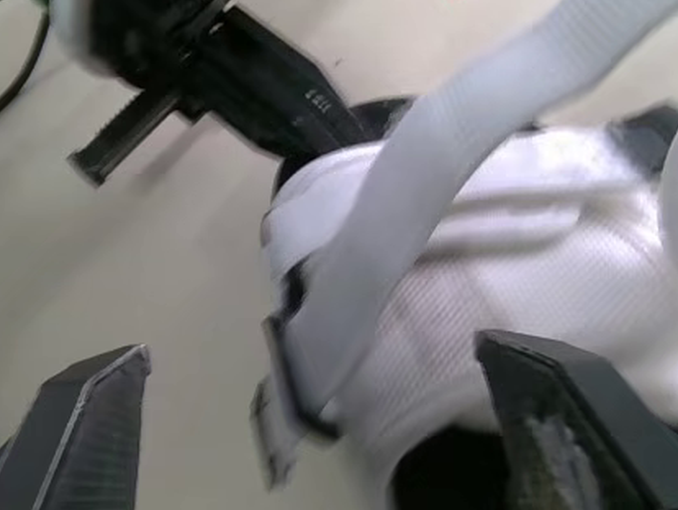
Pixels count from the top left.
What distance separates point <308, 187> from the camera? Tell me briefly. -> Roughly 16.9 centimeters.
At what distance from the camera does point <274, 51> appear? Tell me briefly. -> Around 20.3 centimeters.
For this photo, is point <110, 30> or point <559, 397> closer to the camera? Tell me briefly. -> Point <559, 397> is the nearer one.
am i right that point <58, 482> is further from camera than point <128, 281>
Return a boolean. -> False
